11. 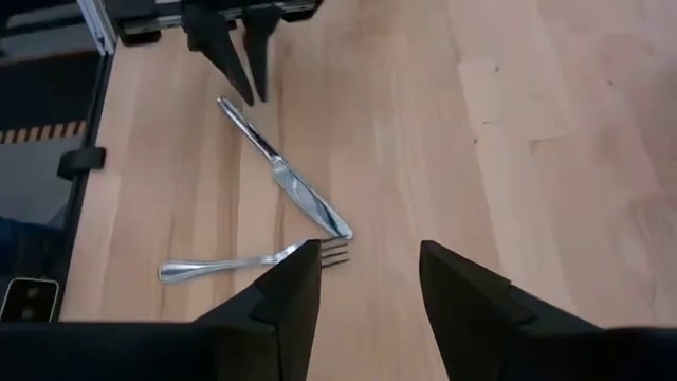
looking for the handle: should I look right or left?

Left

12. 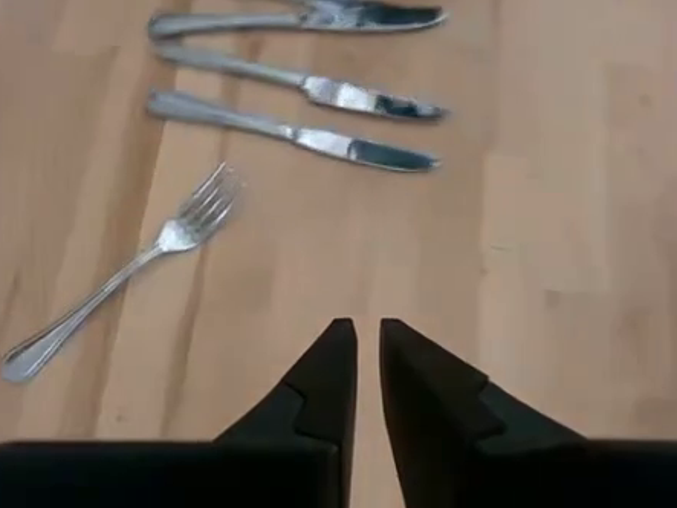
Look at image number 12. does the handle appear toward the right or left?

Left

